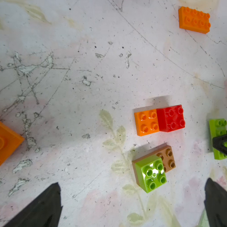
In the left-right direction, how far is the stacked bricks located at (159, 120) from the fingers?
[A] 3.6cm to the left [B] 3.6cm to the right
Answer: [B] 3.6cm to the right
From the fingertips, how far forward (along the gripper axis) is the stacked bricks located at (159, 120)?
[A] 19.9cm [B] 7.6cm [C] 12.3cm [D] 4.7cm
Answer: [C] 12.3cm
